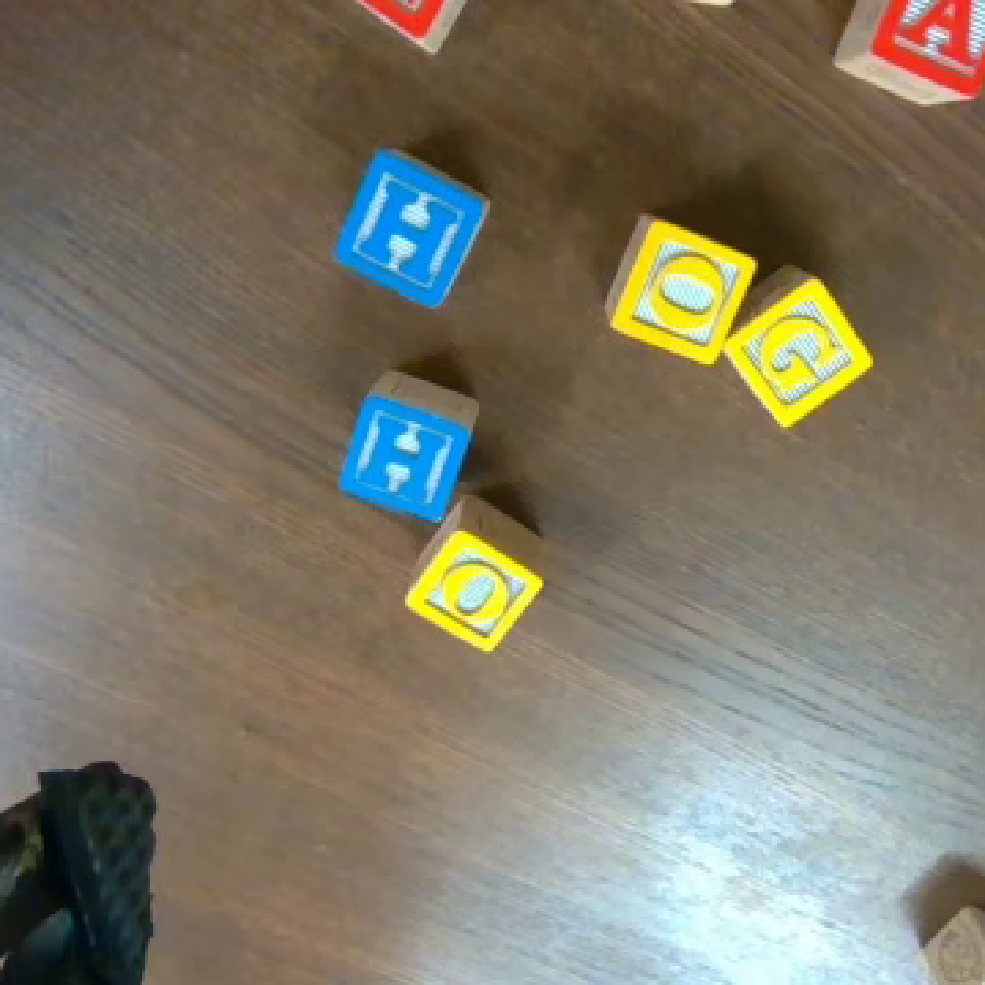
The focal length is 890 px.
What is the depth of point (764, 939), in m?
0.354
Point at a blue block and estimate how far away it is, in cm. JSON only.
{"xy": [409, 441], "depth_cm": 24.4}
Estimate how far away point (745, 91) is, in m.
0.245
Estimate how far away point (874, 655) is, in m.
0.309
